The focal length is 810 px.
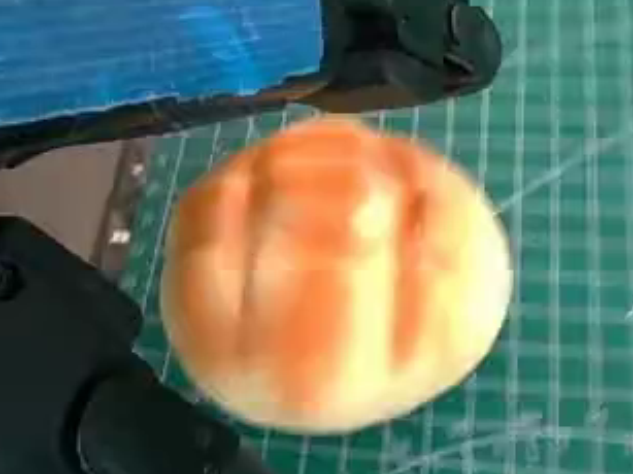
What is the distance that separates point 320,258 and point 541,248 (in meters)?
0.07

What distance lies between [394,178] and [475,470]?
6.9cm

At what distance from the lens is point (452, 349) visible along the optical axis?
16.9 centimetres

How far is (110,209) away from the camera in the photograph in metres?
0.23

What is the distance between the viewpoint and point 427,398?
17.5cm

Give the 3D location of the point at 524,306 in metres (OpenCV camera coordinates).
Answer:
(0.051, 0.017, 0.199)

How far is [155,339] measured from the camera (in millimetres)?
210

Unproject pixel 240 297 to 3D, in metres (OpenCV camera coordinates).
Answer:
(-0.016, 0.012, 0.167)

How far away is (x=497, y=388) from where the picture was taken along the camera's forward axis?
192mm

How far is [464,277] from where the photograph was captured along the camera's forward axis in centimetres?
17.1

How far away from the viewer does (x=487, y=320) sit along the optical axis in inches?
6.82

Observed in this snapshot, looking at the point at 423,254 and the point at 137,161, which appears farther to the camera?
the point at 137,161

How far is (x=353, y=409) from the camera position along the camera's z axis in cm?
16.6

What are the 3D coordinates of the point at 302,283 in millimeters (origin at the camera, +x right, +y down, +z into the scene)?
(-3, 9, 164)

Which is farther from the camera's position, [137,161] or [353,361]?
[137,161]

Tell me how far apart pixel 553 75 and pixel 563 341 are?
0.253 feet

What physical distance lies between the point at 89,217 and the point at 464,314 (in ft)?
0.38

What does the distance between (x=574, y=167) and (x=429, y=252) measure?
0.211 feet

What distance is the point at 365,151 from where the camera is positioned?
18.3 centimetres
